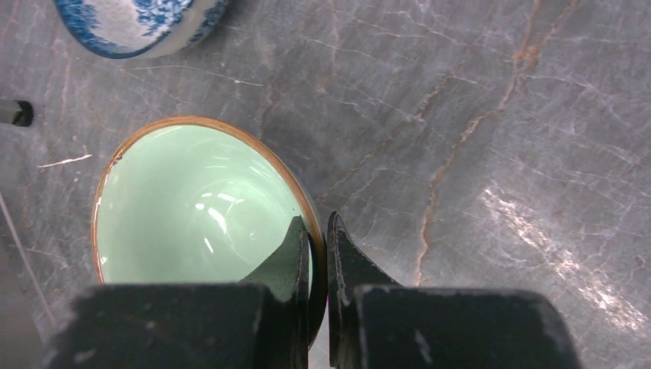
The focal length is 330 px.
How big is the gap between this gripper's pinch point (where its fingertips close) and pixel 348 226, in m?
0.048

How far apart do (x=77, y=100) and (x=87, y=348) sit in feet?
1.025

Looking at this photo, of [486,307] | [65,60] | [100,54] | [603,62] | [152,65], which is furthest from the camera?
[65,60]

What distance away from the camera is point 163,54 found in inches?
7.17

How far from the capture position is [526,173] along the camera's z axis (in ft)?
0.529

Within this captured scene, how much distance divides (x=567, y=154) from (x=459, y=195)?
5.2cm

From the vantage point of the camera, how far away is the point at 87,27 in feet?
0.630

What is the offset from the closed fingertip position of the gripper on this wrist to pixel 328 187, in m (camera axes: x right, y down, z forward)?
(0.005, -0.015, 0.048)

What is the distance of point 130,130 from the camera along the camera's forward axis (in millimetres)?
251

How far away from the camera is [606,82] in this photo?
149mm

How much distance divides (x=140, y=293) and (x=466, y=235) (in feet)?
0.549

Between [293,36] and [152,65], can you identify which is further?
[152,65]

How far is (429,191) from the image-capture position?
178 millimetres

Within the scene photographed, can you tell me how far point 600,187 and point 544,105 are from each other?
0.045 meters

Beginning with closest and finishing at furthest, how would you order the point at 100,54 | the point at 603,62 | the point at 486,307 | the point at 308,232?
the point at 486,307, the point at 308,232, the point at 603,62, the point at 100,54

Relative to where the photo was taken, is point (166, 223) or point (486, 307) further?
point (166, 223)

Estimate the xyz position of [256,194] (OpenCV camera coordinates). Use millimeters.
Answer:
(-33, 4, 163)

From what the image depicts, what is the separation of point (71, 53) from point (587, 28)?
35.1 cm

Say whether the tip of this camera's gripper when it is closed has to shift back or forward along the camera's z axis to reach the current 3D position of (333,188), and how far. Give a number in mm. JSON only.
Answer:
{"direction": "forward", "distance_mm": 47}

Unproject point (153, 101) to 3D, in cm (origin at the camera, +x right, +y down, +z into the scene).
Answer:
(-12.5, -6.2, 24.2)

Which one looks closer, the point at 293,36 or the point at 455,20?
the point at 455,20

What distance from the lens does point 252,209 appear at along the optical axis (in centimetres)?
16.6

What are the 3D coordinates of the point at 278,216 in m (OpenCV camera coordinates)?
(-0.022, 0.015, 0.161)

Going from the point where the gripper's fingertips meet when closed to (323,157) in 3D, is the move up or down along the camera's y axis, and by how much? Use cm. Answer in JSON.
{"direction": "up", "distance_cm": 3.4}

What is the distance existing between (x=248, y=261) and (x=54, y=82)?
25.3 centimetres

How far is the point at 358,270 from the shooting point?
8.5cm

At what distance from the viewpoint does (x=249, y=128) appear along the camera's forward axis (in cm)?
21.4
